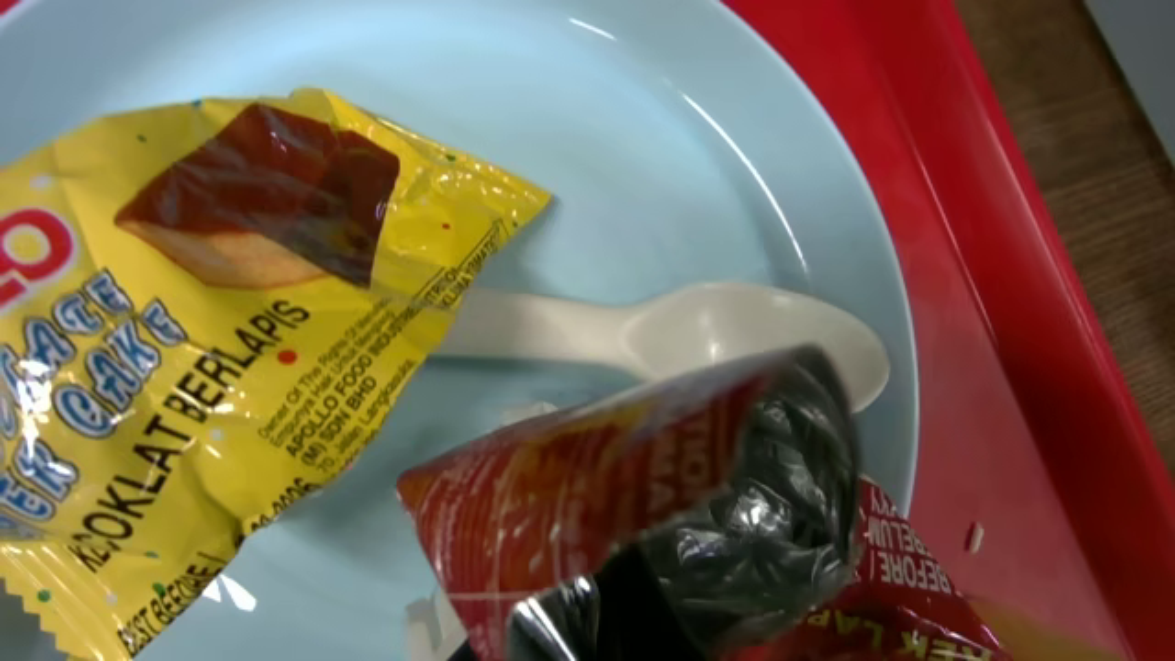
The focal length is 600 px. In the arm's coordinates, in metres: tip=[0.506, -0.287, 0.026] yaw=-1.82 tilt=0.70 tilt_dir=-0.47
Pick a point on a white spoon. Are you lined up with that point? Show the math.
White spoon: pixel (716, 322)
Spot straight below the gripper: (559, 527)
Error right in the picture: about 0.031 m
Error up in the picture: about 0.042 m
Picture right, in the arm's axes = (cos(yaw), sin(yaw)) = (cos(-1.82), sin(-1.82)) = (-0.247, -0.969)
Picture up, in the arm's axes = (-sin(yaw), cos(yaw)) = (0.969, -0.247)
Move = error right * picture right + error up * picture up = 0.031 * (-0.247, -0.969) + 0.042 * (0.969, -0.247) = (0.033, -0.040) m
Goal = tip + move = (0.506, -0.287) + (0.033, -0.040) = (0.539, -0.327) m
Length of the move = sqrt(0.033^2 + (-0.040)^2) = 0.052 m
Lined up (within 0.02 m)? 0.052 >= 0.02, so no
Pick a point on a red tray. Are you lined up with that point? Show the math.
Red tray: pixel (1041, 469)
Spot straight below the gripper: (559, 527)
Error right in the picture: about 0.121 m
Error up in the picture: about 0.012 m
Picture right, in the arm's axes = (cos(yaw), sin(yaw)) = (cos(-1.82), sin(-1.82)) = (-0.247, -0.969)
Picture up, in the arm's axes = (-sin(yaw), cos(yaw)) = (0.969, -0.247)
Move = error right * picture right + error up * picture up = 0.121 * (-0.247, -0.969) + 0.012 * (0.969, -0.247) = (-0.018, -0.120) m
Goal = tip + move = (0.506, -0.287) + (-0.018, -0.120) = (0.488, -0.407) m
Length of the move = sqrt((-0.018)^2 + (-0.120)^2) = 0.121 m
Lined up (within 0.02 m)? 0.121 >= 0.02, so no
